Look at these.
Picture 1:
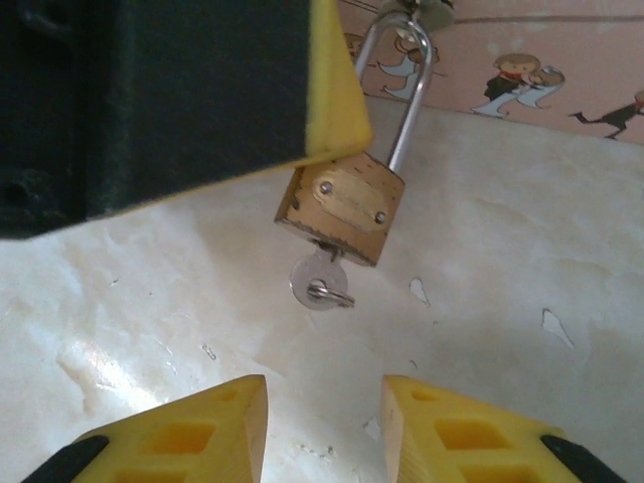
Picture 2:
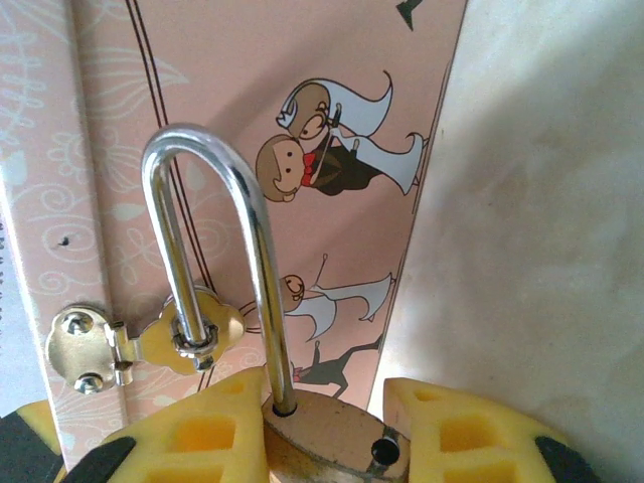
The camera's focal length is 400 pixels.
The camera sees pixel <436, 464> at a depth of 5.7 cm.
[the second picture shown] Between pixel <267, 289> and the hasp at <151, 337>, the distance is 3.0 cm.
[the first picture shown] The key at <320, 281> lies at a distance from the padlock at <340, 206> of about 2.0 cm.
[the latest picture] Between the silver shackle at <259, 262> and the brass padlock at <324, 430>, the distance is 3.4 cm.
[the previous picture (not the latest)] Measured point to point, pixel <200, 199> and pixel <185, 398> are 10.7 cm apart.
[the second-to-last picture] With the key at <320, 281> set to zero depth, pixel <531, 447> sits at -4.1 cm.
